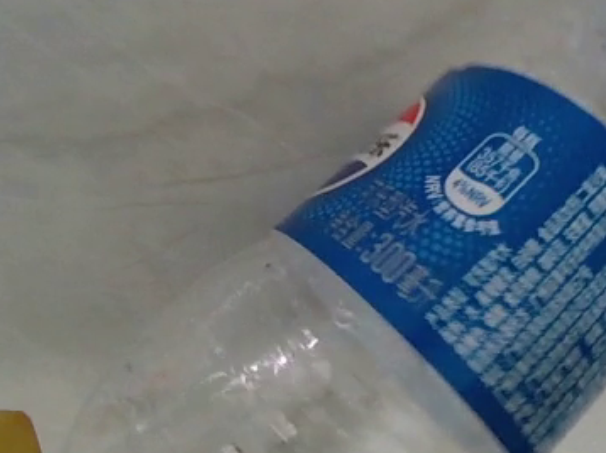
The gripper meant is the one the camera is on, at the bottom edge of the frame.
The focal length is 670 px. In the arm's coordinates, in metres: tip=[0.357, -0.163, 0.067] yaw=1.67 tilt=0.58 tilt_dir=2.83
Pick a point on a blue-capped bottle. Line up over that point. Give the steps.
Blue-capped bottle: at (347, 396)
Spot straight below the gripper: (371, 447)
Error right in the picture ≈ -0.005 m
Error up in the picture ≈ 0.009 m
Picture right, in the arm's axes = (cos(yaw), sin(yaw)) = (cos(1.67), sin(1.67)) = (-0.099, 0.995)
Picture up, in the arm's axes = (-sin(yaw), cos(yaw)) = (-0.995, -0.099)
Move = error right × picture right + error up × picture up = -0.005 × (-0.099, 0.995) + 0.009 × (-0.995, -0.099) = (-0.008, -0.006) m
Goal = tip + move = (0.357, -0.163) + (-0.008, -0.006) = (0.349, -0.169) m
Length of the move = √((-0.008)² + (-0.006)²) = 0.010 m
Lined up before the move (within 0.02 m)? 0.010 < 0.02, so yes
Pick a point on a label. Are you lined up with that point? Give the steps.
Label: at (498, 227)
Spot straight below the gripper: (371, 447)
Error right in the picture ≈ 0.015 m
Error up in the picture ≈ 0.032 m
Picture right, in the arm's axes = (cos(yaw), sin(yaw)) = (cos(1.67), sin(1.67)) = (-0.099, 0.995)
Picture up, in the arm's axes = (-sin(yaw), cos(yaw)) = (-0.995, -0.099)
Move = error right × picture right + error up × picture up = 0.015 × (-0.099, 0.995) + 0.032 × (-0.995, -0.099) = (-0.033, 0.012) m
Goal = tip + move = (0.357, -0.163) + (-0.033, 0.012) = (0.324, -0.151) m
Length of the move = √((-0.033)² + 0.012²) = 0.035 m
Lined up (within 0.02 m)? 0.035 ≥ 0.02, so no
